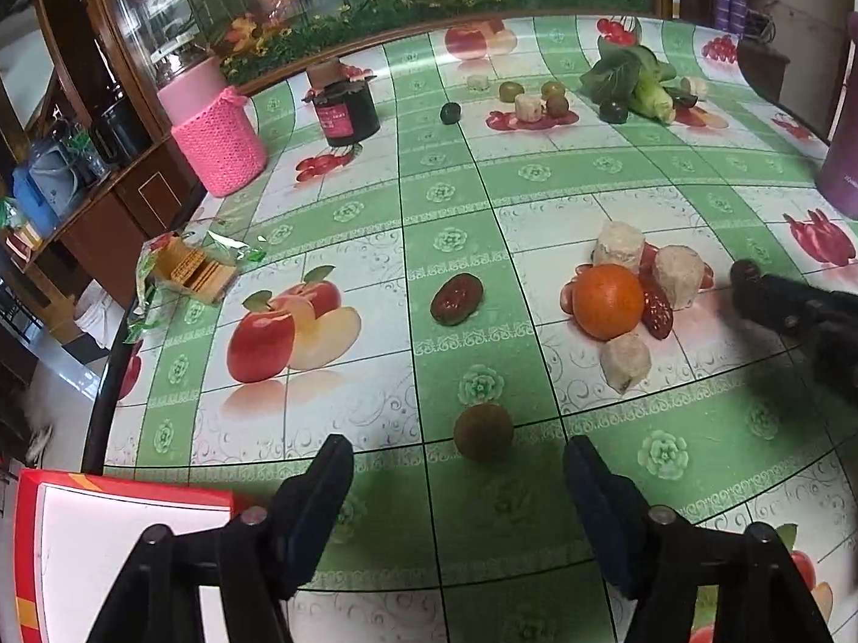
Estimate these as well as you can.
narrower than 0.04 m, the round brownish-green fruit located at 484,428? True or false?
true

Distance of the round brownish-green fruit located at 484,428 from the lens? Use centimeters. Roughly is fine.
Close to 14 cm.

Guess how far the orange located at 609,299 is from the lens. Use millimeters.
About 145 mm.

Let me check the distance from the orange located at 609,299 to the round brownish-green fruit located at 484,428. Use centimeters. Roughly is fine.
Roughly 7 cm in a straight line.

